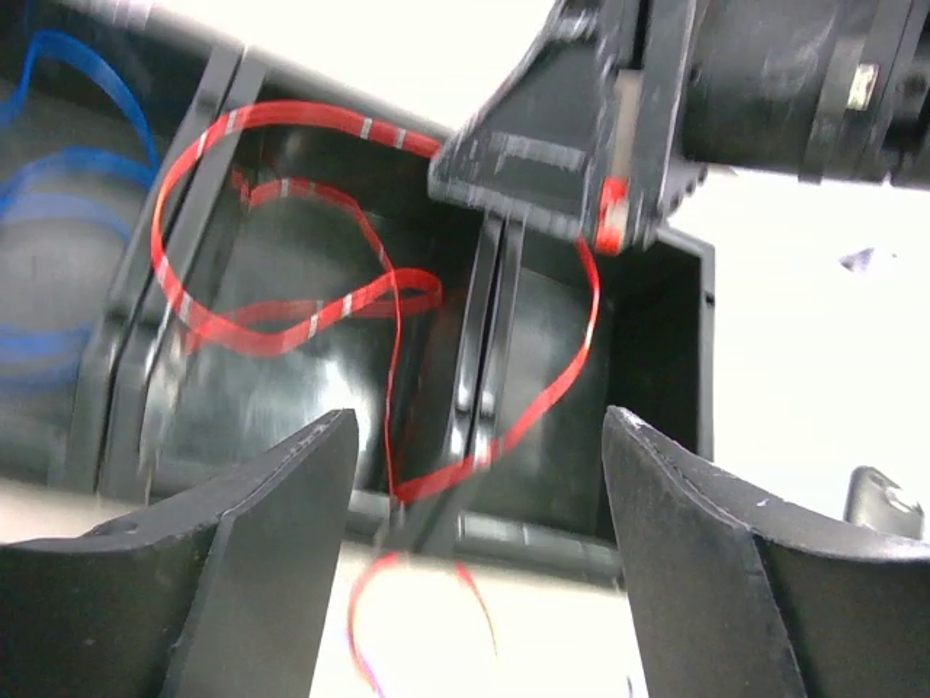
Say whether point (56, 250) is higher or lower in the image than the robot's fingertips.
higher

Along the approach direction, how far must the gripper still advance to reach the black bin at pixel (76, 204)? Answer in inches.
5.2

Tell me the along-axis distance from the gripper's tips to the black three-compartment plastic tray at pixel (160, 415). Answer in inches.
1.3

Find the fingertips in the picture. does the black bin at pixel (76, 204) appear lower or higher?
higher

